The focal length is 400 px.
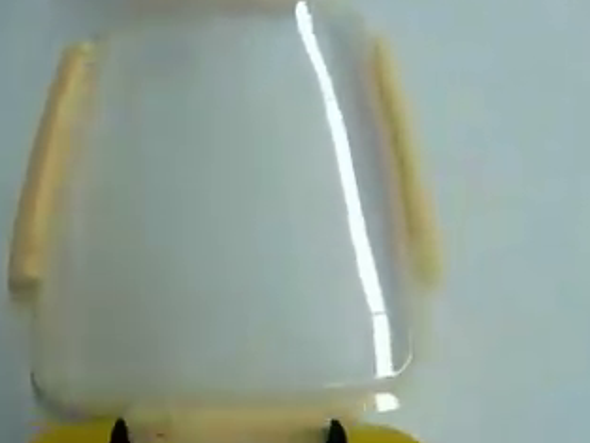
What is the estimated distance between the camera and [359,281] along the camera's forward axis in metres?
0.141

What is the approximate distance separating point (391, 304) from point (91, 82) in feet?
0.528

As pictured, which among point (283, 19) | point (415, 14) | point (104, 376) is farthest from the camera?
point (415, 14)

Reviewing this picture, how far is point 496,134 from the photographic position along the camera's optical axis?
0.188m

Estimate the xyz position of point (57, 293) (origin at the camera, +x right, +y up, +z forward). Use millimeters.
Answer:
(-84, -25, 121)

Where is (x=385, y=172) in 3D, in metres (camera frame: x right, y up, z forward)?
(0.038, 0.020, 0.161)

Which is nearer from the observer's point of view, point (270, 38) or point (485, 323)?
point (485, 323)

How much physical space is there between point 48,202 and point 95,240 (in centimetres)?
2.7

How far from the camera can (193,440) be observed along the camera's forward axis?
0.107 metres

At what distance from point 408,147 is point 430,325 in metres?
0.074

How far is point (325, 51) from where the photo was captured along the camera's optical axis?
0.610 ft

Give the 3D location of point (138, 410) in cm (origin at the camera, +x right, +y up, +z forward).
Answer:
(-4.9, -6.1, 11.0)

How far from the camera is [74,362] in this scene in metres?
0.113

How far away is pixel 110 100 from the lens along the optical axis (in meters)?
0.157

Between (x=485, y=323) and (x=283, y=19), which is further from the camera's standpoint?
(x=283, y=19)

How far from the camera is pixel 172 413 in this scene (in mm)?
111

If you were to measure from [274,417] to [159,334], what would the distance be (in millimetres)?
47

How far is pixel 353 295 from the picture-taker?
0.454ft

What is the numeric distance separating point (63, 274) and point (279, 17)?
16.4 centimetres

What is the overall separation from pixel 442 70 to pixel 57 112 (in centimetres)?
19.5

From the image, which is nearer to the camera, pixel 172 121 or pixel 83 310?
pixel 83 310

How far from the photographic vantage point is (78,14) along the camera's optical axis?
183 mm

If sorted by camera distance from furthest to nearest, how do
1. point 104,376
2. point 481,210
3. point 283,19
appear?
point 283,19, point 481,210, point 104,376
